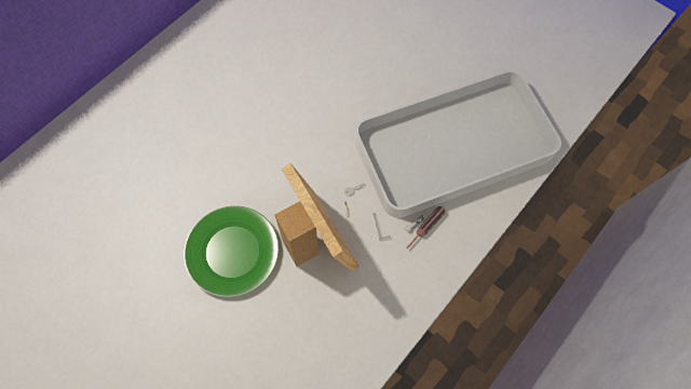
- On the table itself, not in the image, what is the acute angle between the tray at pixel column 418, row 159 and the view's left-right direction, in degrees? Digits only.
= 22
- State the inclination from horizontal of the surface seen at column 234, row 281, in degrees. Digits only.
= 19
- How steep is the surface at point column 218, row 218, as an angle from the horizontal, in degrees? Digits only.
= 17
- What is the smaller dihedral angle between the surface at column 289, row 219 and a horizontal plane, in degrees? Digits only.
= 0
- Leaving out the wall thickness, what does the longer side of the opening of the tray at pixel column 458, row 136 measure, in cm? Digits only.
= 39
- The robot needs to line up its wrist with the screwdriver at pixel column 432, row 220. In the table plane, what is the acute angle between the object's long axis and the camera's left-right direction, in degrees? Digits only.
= 48
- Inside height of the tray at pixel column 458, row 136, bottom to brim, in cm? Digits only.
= 4
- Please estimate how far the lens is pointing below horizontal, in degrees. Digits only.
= 69
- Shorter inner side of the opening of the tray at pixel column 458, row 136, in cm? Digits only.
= 21
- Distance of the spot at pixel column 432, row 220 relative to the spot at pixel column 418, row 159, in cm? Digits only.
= 14
